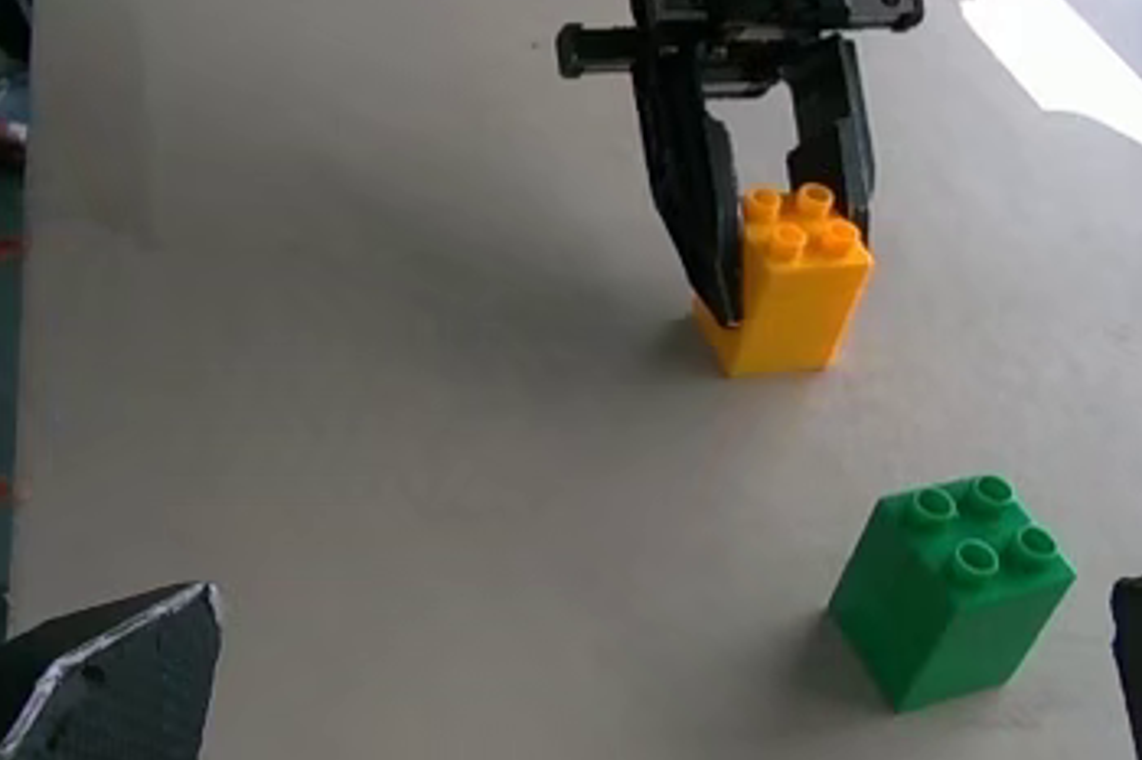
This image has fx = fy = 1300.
### To bring the green cube at x=947, y=588 to the middle of the view, should the viewport pan left or right? Format: JSON
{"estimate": "right"}

### Cropping away the lower part of the picture bit by bit, which of the green cube at x=947, y=588 or the yellow cube at x=787, y=278 is the last to remain? Format: JSON
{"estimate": "the yellow cube"}

### In which direction, left or right, would the green cube at x=947, y=588 travel across the frame if it were brought toward the middle? Format: JSON
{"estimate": "left"}

